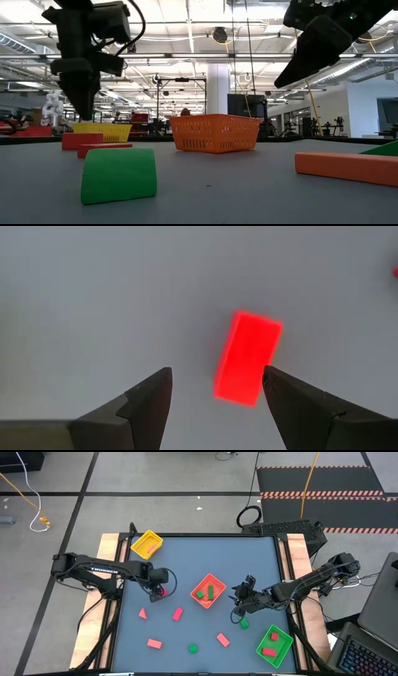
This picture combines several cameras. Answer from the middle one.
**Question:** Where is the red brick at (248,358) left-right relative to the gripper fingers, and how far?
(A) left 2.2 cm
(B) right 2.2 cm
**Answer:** (B)

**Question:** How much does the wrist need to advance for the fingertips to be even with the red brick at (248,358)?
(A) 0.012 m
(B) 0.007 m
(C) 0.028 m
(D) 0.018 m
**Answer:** (C)

